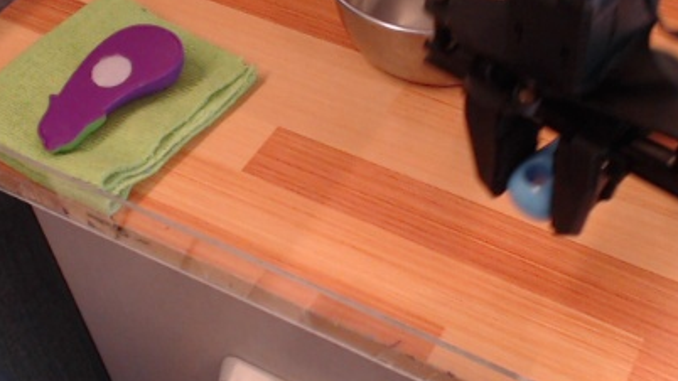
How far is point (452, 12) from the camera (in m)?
0.328
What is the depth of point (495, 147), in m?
0.340
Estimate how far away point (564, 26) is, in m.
0.287
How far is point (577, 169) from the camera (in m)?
0.317
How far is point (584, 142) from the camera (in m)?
0.309
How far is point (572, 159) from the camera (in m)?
0.315
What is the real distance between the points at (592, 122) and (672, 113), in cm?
2.7
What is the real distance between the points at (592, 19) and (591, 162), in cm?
5.0
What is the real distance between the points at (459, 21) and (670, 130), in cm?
7.6
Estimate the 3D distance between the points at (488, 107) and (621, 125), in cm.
4.4
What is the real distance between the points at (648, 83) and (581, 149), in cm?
2.8
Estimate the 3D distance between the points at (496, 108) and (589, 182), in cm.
3.7
